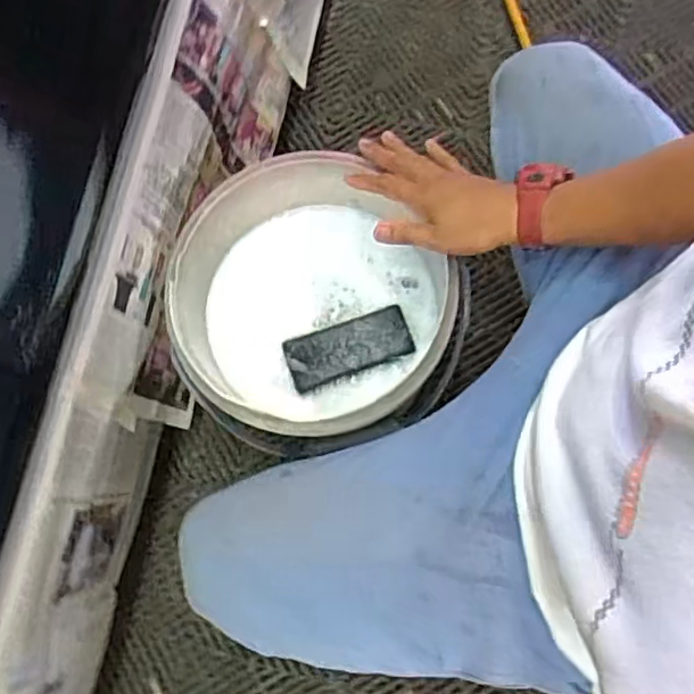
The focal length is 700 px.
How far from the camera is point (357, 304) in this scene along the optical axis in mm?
825

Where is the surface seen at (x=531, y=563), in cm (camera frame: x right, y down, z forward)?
(15.0, 17.6, 57.0)

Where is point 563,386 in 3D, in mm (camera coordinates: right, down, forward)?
(178, 32, 576)

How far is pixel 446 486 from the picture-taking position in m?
0.628

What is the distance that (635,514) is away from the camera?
35.0cm

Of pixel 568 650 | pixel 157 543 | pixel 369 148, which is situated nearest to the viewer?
pixel 568 650

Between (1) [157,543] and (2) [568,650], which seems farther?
(1) [157,543]

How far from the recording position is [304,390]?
791 mm

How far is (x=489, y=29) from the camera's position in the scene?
3.665 ft

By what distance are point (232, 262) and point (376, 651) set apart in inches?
18.30

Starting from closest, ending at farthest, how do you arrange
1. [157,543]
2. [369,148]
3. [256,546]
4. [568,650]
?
[568,650] → [256,546] → [369,148] → [157,543]

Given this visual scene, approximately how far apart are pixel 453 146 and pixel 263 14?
0.351 m

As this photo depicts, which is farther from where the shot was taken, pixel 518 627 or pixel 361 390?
pixel 361 390

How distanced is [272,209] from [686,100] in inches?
26.41

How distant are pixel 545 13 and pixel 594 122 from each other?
51.9cm

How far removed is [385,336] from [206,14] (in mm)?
397

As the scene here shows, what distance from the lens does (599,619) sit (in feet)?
1.127

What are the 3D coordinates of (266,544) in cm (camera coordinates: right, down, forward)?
(-7.1, 17.5, 62.3)

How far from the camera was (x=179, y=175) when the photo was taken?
75.0 centimetres

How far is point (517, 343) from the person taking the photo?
0.670 m

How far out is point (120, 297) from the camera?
0.699 meters

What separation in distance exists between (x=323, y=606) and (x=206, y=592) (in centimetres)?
11.0

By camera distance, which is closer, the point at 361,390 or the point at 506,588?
the point at 506,588
